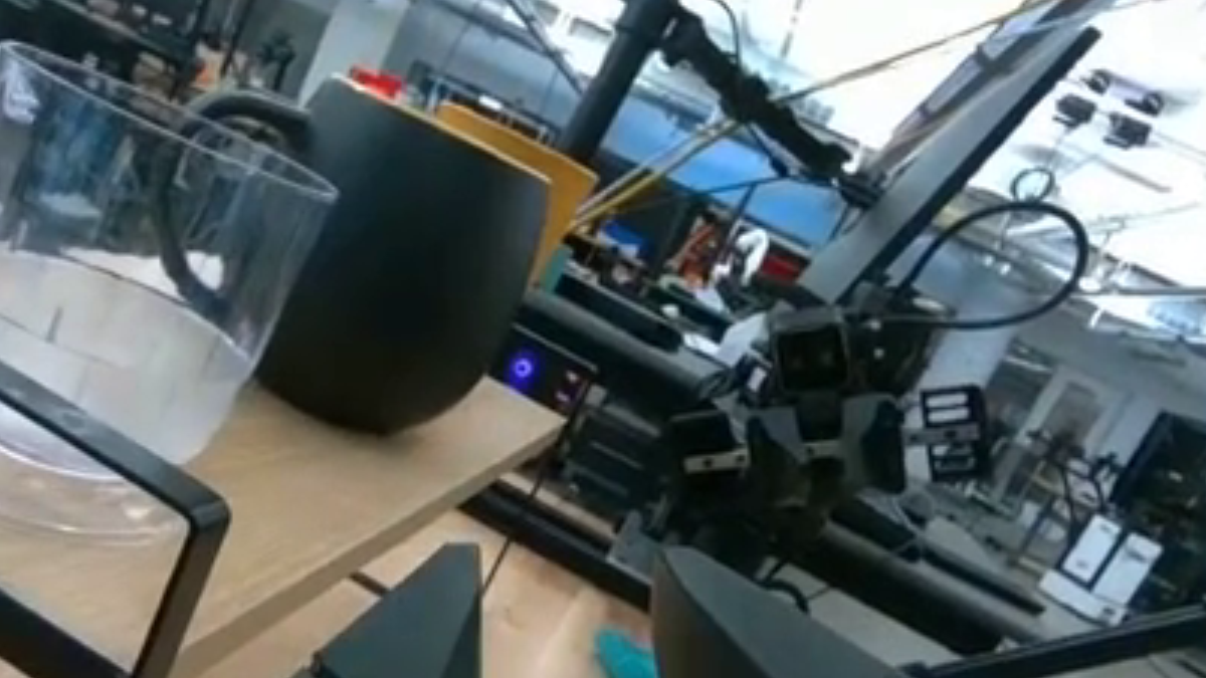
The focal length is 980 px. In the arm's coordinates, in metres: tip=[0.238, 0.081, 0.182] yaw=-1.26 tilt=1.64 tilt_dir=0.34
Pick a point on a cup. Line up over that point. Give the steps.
Cup: at (128, 224)
Where the gripper would land: below the image
Offset right in the image ≈ -0.088 m
Offset up in the image ≈ 0.098 m
Image right, in the arm's axes = (cos(yaw), sin(yaw)) = (cos(-1.26), sin(-1.26)) = (0.306, -0.952)
Image up, in the arm's axes = (-sin(yaw), cos(yaw)) = (0.952, 0.306)
Move = offset right × image right + offset up × image up = -0.088 × (0.306, -0.952) + 0.098 × (0.952, 0.306) = (0.066, 0.114) m
New position = tip + move = (0.238, 0.081) + (0.066, 0.114) = (0.304, 0.195) m
Distance to move = √(0.066² + 0.114²) = 0.132 m
Lined up before moving (within 0.02 m)? 0.132 ≥ 0.02, so no
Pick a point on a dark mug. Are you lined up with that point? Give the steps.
Dark mug: at (408, 287)
Where the gripper would land: below the image
Offset right in the image ≈ -0.034 m
Offset up in the image ≈ 0.218 m
Image right, in the arm's axes = (cos(yaw), sin(yaw)) = (cos(-1.26), sin(-1.26)) = (0.306, -0.952)
Image up, in the arm's axes = (-sin(yaw), cos(yaw)) = (0.952, 0.306)
Move = offset right × image right + offset up × image up = -0.034 × (0.306, -0.952) + 0.218 × (0.952, 0.306) = (0.197, 0.099) m
New position = tip + move = (0.238, 0.081) + (0.197, 0.099) = (0.435, 0.180) m
Distance to move = √(0.197² + 0.099²) = 0.220 m
Lined up (within 0.02 m)? 0.220 ≥ 0.02, so no
